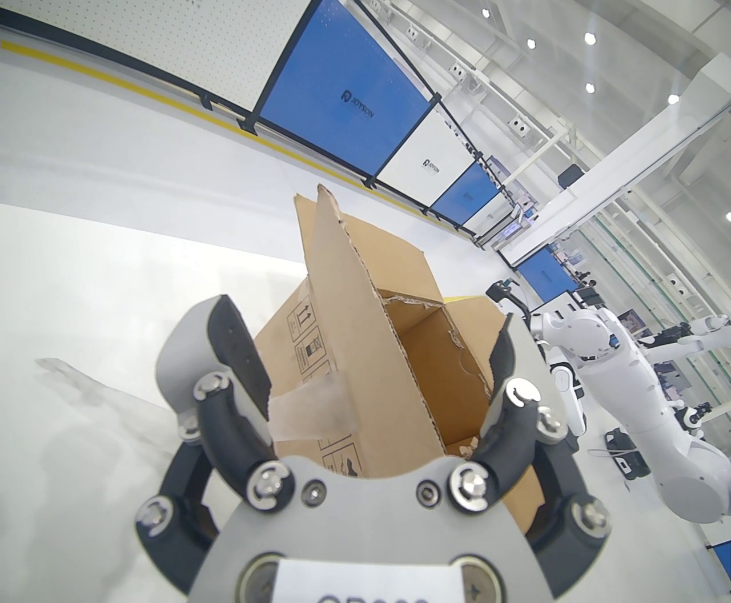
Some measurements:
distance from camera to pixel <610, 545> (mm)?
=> About 2026 millimeters.
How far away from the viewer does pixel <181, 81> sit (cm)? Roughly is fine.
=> 163 centimeters, roughly.
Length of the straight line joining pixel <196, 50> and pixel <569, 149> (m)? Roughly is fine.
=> I get 6.27 meters.
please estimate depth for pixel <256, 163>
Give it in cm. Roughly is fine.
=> 188 centimeters or so.
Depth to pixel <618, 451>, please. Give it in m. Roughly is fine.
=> That's 3.32 meters.
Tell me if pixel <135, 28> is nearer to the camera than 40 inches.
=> Nope
